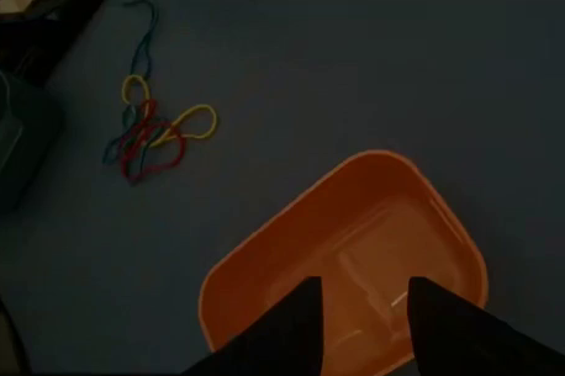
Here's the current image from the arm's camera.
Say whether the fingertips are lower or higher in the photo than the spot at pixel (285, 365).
higher
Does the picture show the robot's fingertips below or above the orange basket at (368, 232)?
below
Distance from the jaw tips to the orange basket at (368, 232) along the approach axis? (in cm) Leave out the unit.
15
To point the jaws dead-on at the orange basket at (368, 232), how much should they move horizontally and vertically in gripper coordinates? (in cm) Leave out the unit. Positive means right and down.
[1, 4]
